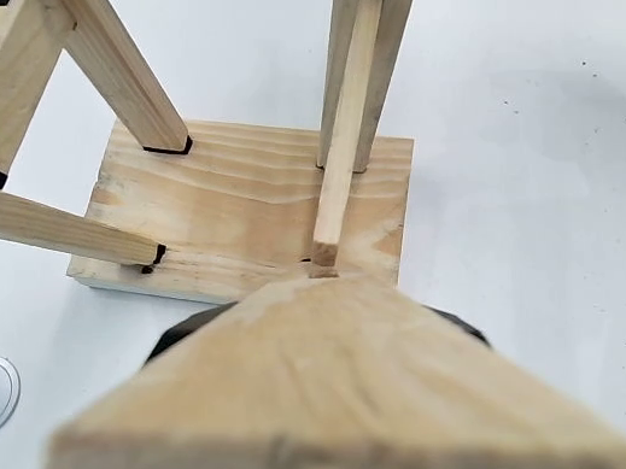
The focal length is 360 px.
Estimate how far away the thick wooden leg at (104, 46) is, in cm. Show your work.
True size ≈ 3.0 cm
Edges: (79, 66), (126, 30)
Size in pixels = √((126 - 79)² + (66 - 30)²) = 59 px
Distance from the camera = focal length · true size / size in pixels = 360 · 3.0 / 59 = 18.3 cm
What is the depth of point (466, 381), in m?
0.07
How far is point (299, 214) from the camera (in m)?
0.25
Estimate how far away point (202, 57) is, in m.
0.34
